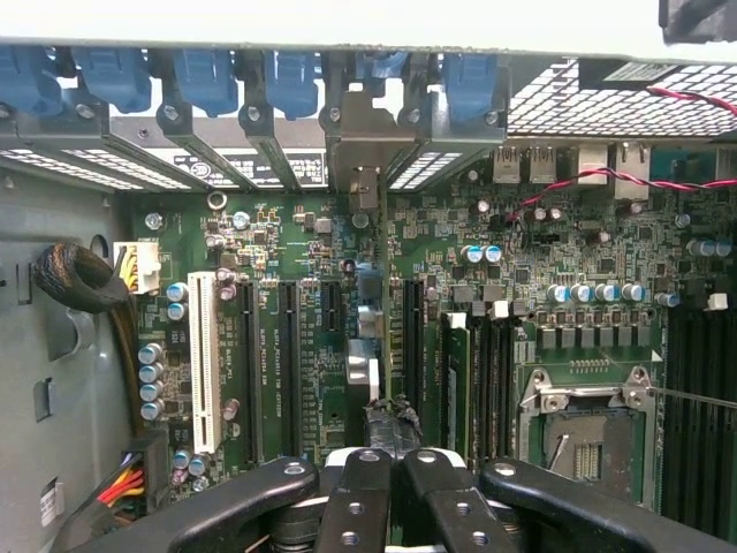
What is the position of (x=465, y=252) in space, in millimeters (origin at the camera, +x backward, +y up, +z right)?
(-227, 14, 49)

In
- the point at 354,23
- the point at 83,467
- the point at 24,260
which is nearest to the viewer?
the point at 354,23

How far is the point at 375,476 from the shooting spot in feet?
0.34

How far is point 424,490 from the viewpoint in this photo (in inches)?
3.78

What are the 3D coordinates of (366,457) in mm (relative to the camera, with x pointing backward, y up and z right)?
(-113, -44, 0)

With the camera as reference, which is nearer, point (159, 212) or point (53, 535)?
point (53, 535)

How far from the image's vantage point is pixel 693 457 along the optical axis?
0.806ft

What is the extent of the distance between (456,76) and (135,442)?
8.22 inches

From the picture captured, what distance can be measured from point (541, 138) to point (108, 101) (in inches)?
6.57

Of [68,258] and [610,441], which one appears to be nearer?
[68,258]

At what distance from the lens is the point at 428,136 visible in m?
0.12

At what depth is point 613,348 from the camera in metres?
0.24

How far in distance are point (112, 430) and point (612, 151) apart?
26.4 centimetres

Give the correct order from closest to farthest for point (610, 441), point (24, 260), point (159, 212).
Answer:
point (24, 260), point (159, 212), point (610, 441)

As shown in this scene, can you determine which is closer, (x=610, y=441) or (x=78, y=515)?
(x=78, y=515)

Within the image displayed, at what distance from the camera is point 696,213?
0.785 ft

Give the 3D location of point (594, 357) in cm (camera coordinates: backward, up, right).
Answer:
(-24.0, -4.0, 12.1)

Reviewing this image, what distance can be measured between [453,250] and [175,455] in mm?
171

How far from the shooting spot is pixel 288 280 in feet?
0.74

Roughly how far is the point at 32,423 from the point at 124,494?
0.181ft

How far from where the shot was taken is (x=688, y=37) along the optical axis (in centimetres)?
8.0

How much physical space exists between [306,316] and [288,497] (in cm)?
13.7

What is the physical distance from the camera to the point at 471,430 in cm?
23.4
